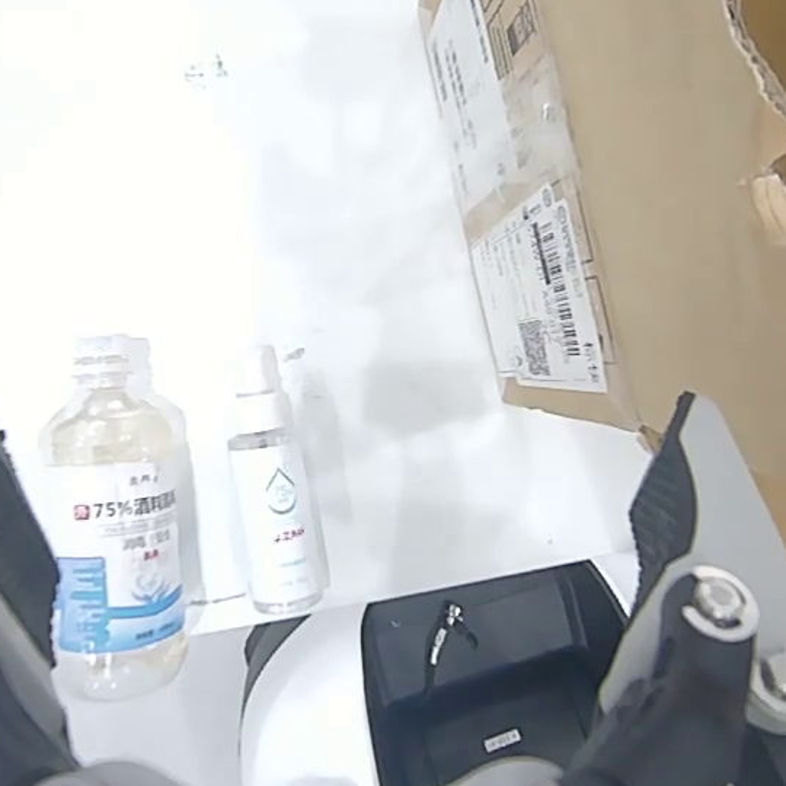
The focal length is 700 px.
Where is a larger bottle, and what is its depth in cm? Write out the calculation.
Location: (109, 447)
Endpoints: (109, 336), (113, 699)
Size in the image = √((113 − 109)² + (699 − 336)²) = 363 px
Actual size ≈ 18.7 cm
Depth = focal length × actual size ÷ size in the image = 700 × 18.7 ÷ 363 = 36.1 cm
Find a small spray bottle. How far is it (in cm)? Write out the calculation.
Location: (284, 553)
Endpoints: (253, 348), (292, 614)
Size in the image = √((292 − 253)² + (614 − 348)²) = 269 px
Actual size ≈ 14.5 cm
Depth = focal length × actual size ÷ size in the image = 700 × 14.5 ÷ 269 = 37.7 cm
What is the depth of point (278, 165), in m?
0.396
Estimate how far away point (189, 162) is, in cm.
39.3
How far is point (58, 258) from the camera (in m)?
0.390
